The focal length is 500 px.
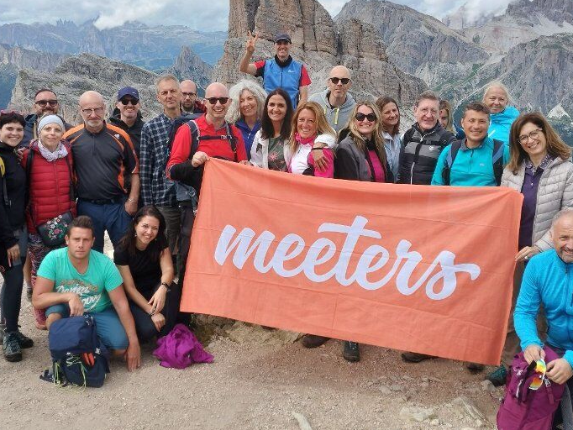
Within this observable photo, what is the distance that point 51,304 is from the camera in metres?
7.28

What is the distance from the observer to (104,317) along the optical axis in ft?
25.0

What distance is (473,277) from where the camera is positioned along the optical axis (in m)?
7.01

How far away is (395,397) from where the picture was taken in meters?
7.14

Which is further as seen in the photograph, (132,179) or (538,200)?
(132,179)

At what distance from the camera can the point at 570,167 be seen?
6.67 metres

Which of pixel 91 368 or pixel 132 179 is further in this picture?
pixel 132 179

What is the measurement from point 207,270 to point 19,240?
301 cm

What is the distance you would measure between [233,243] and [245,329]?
6.22ft

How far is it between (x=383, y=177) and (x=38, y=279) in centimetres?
534

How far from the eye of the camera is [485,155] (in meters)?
7.36

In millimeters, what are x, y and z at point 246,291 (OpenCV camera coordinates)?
(-610, 1120, 7712)

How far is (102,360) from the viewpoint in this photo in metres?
7.34

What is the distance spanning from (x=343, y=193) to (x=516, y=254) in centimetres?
246

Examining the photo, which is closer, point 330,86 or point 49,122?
point 49,122

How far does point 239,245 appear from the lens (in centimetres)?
775

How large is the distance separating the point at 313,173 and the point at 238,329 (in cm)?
318

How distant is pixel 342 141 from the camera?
25.2 ft

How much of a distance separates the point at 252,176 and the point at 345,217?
5.13 ft

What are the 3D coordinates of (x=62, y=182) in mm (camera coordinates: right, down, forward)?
(-3554, -532, 7825)

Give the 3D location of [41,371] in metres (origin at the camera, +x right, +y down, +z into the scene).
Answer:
(-3.71, 2.33, 7.78)
